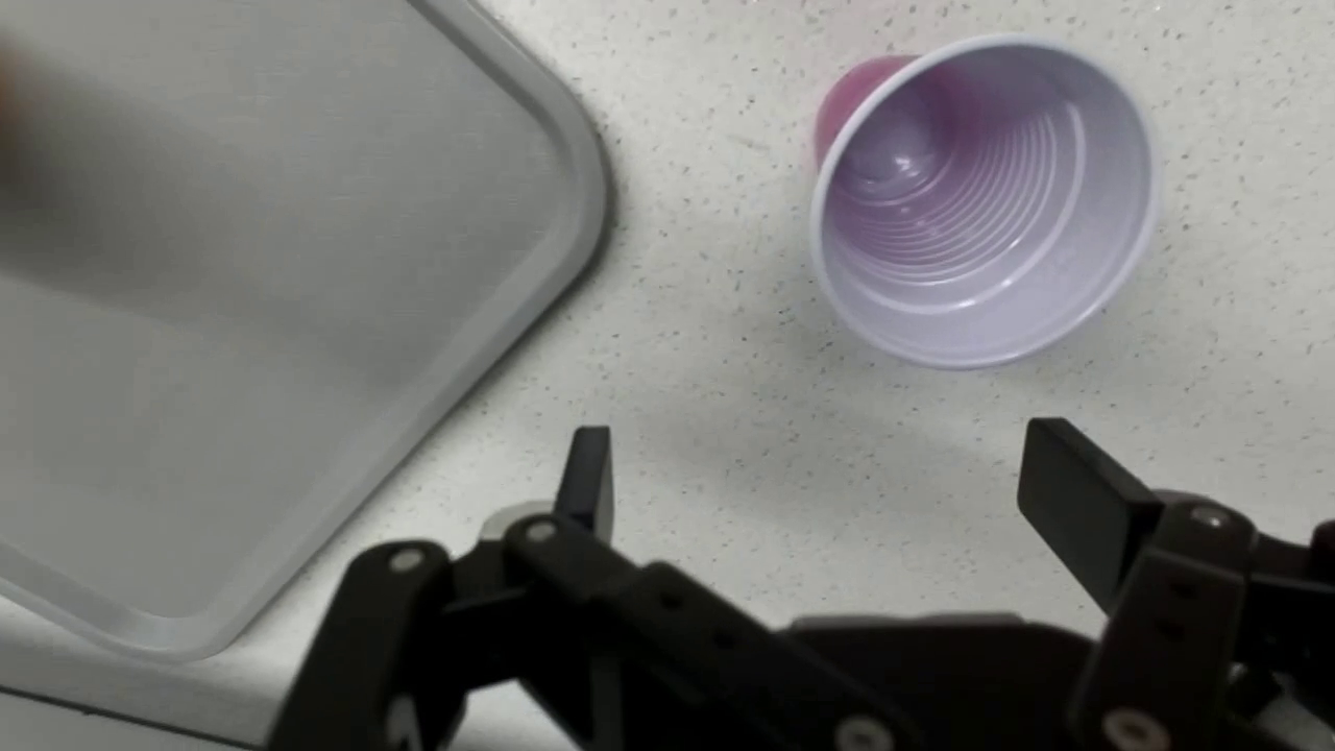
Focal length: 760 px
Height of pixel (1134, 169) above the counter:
11 centimetres
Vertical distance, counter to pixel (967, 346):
10 centimetres
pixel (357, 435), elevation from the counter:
0 centimetres
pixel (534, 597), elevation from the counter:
24 centimetres
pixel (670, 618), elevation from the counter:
25 centimetres
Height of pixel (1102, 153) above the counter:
9 centimetres
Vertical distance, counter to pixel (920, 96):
0 centimetres
